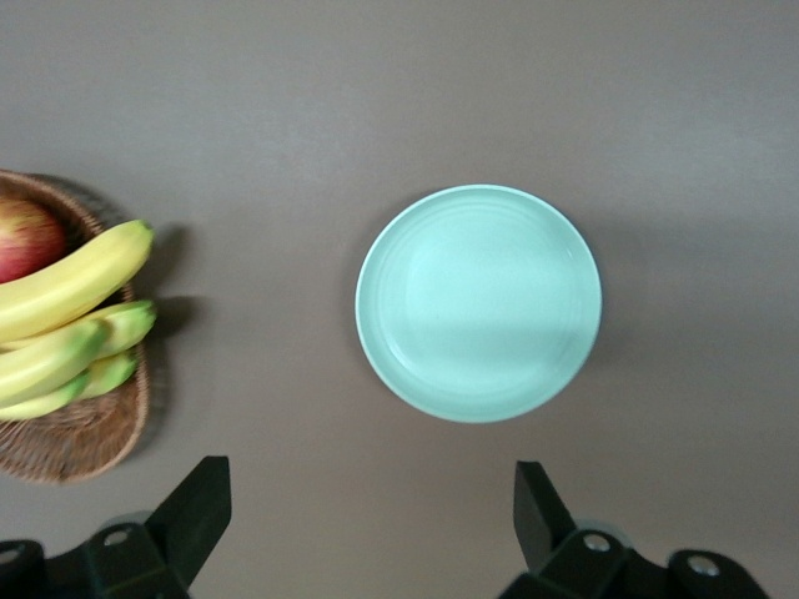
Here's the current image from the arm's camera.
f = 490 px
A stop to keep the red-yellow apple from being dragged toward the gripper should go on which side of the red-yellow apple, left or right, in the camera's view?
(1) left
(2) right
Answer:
(2)
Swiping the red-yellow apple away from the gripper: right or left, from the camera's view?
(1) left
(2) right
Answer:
(1)
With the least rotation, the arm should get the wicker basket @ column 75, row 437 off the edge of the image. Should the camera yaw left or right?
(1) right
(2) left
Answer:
(1)
